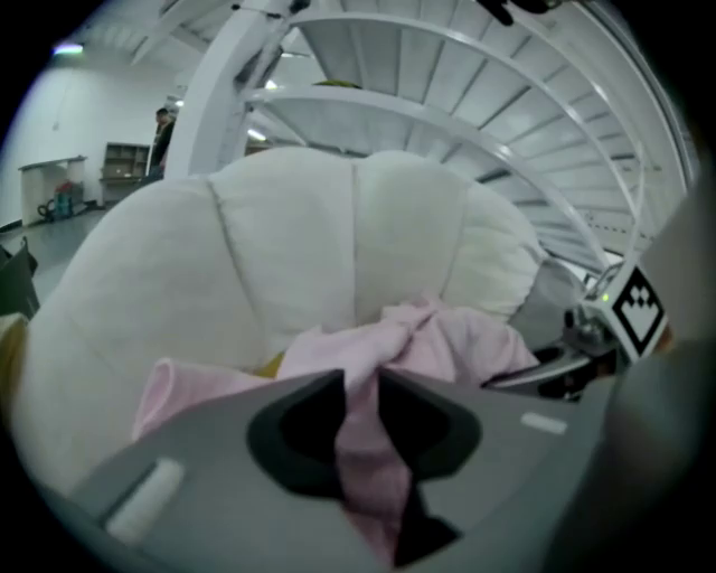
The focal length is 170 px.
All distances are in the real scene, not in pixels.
The point at (231, 308) and the point at (251, 225) are 0.107 metres apart.
Seen from the camera, the point at (231, 308) lies at a depth of 0.161 metres.
The point at (437, 148) lies at a distance from the point at (469, 269) of about 0.547 metres.
The photo places the point at (251, 225) at a depth of 0.188 metres.
